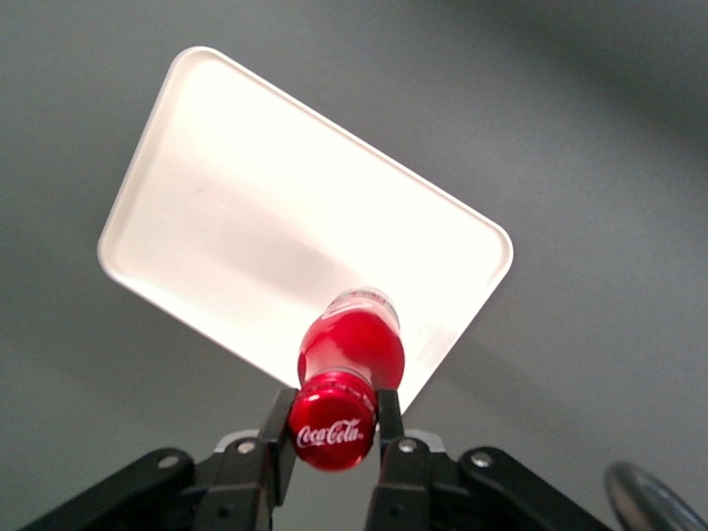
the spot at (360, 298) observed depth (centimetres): 21.2
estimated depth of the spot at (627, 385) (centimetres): 42.3
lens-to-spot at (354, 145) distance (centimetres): 38.9
